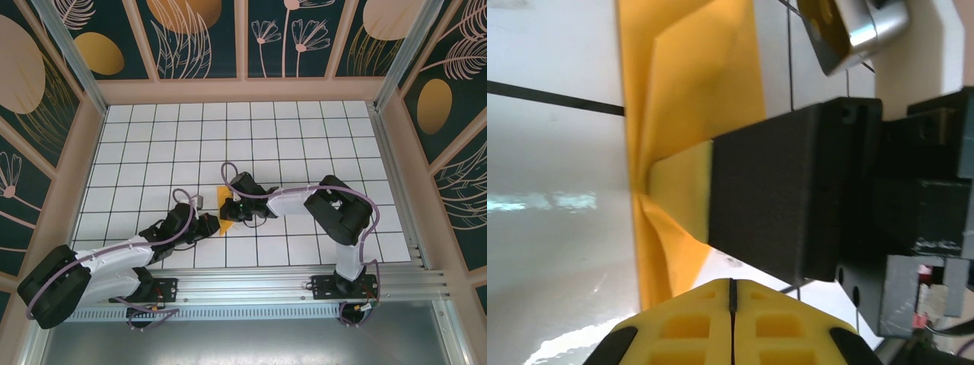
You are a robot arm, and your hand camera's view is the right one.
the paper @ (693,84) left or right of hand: Left
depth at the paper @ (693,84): 14.7 centimetres
